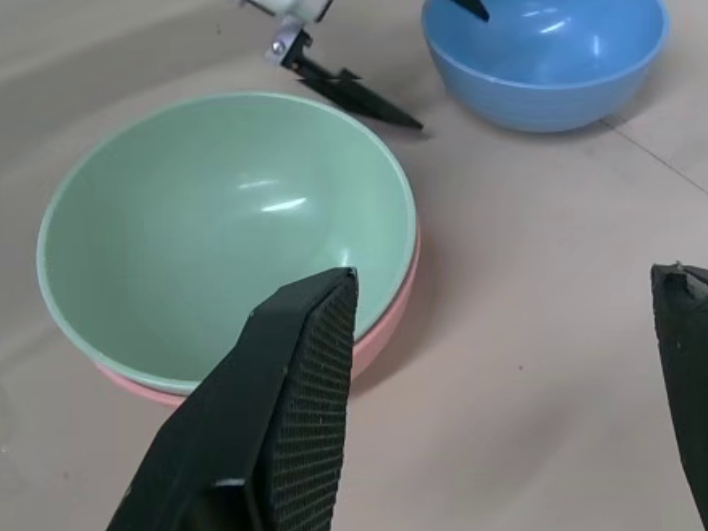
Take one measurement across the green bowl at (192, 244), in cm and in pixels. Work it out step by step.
Physical size ≈ 13.0 cm
Edges: (42, 294), (403, 176)
Size in the image = √((403 − 42)² + (294 − 176)²) = 380 px
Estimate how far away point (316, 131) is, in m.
0.271
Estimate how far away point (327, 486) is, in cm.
8.0
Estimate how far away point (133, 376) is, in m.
0.201
